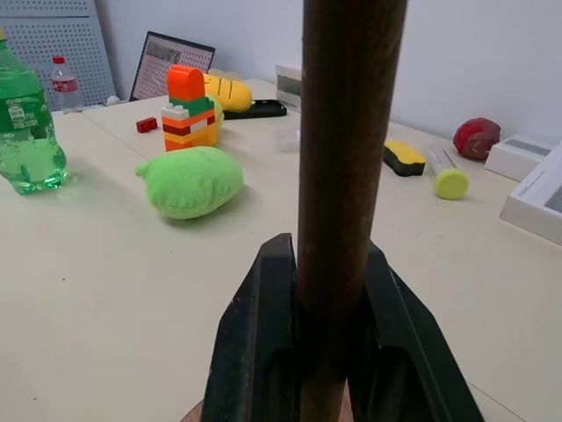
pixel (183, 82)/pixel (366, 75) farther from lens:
pixel (183, 82)
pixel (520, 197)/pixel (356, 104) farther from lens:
pixel (520, 197)
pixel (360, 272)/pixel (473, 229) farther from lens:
pixel (473, 229)
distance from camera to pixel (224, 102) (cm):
59
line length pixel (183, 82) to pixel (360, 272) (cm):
39
